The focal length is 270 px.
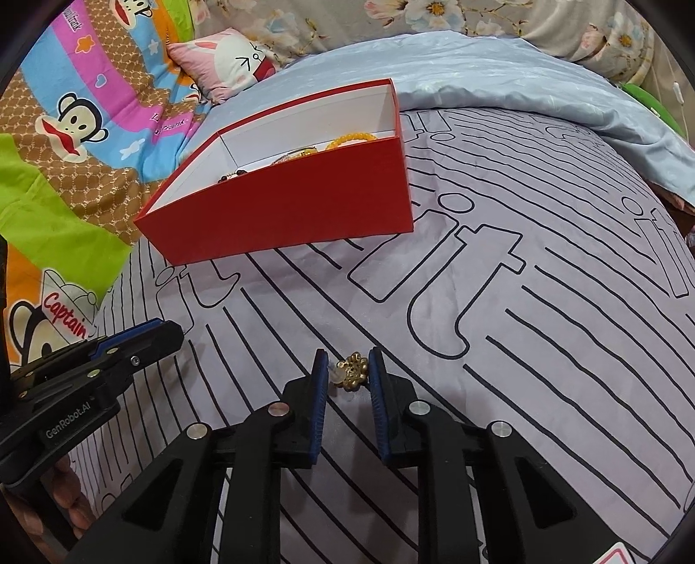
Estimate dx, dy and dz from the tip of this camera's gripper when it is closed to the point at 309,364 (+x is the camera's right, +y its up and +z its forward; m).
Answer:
(-0.022, -0.001, 0.007)

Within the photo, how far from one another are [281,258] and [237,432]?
0.137 m

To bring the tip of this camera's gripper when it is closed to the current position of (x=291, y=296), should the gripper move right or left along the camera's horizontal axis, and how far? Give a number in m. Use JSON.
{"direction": "left", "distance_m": 0.037}

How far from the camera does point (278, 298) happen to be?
16.7 cm

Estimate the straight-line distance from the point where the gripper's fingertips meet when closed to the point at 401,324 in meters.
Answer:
0.033

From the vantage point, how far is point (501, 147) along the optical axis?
200mm

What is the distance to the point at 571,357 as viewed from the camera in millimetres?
95

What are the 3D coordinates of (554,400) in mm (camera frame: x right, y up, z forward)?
(94, -50, 89)

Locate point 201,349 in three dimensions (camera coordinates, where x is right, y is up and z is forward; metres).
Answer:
(-0.100, -0.039, 0.160)

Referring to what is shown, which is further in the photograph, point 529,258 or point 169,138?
point 169,138

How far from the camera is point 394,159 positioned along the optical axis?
4.92 inches

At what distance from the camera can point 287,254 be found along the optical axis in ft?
0.611

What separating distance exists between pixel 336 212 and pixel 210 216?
3.61 inches

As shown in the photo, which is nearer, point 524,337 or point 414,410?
point 414,410

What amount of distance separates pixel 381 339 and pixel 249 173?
117mm

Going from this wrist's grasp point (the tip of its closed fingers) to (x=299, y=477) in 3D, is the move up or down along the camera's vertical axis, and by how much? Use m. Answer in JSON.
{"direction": "down", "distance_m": 0.051}

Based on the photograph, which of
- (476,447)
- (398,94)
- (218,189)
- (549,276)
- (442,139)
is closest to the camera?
(476,447)

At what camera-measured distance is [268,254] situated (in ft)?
0.632

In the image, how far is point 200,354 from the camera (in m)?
0.158

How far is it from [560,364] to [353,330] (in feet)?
0.360

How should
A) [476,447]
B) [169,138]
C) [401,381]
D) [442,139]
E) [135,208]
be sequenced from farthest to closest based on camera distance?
[169,138], [135,208], [442,139], [401,381], [476,447]

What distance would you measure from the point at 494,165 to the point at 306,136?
0.701 ft

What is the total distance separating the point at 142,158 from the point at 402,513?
645 millimetres

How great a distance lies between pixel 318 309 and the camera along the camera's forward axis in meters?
0.154

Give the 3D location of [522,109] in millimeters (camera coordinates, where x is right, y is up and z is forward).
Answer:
(232, 245, 241)

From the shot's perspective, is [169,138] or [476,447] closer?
[476,447]

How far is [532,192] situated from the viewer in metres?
0.160
